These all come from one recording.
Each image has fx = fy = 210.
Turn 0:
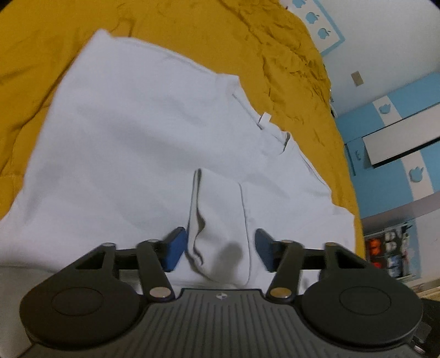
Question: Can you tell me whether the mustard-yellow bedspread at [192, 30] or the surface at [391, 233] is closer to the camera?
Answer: the mustard-yellow bedspread at [192, 30]

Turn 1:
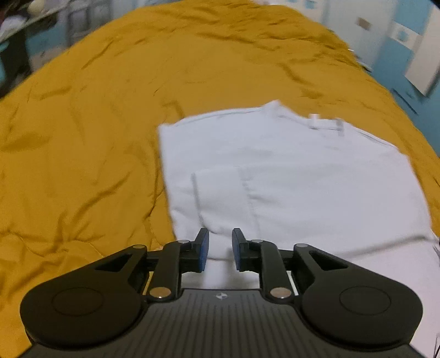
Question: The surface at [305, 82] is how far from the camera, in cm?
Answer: 48.7 centimetres

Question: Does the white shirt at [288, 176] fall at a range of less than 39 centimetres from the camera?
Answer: yes

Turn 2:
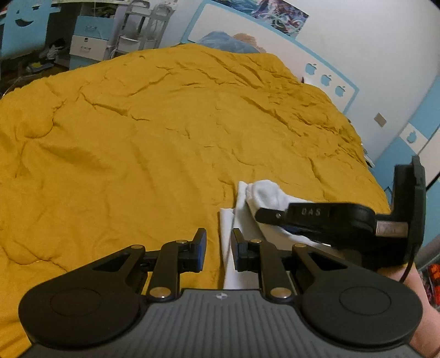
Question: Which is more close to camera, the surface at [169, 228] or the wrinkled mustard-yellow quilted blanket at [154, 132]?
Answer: the surface at [169, 228]

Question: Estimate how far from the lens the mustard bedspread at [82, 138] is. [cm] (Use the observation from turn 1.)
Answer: 25.1 centimetres

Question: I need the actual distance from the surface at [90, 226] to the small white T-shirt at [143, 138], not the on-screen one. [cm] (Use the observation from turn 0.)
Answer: 8.1 centimetres

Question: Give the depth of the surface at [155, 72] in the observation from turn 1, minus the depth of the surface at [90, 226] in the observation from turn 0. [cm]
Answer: 29.0 centimetres

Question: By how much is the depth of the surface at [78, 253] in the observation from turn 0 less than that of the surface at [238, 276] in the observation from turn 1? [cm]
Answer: 6.2 centimetres

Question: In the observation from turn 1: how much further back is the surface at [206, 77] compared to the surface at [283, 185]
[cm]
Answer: 17.3 centimetres

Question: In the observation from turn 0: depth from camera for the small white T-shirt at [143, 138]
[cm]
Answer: 15.4 centimetres

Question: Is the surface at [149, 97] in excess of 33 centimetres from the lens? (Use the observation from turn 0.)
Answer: no

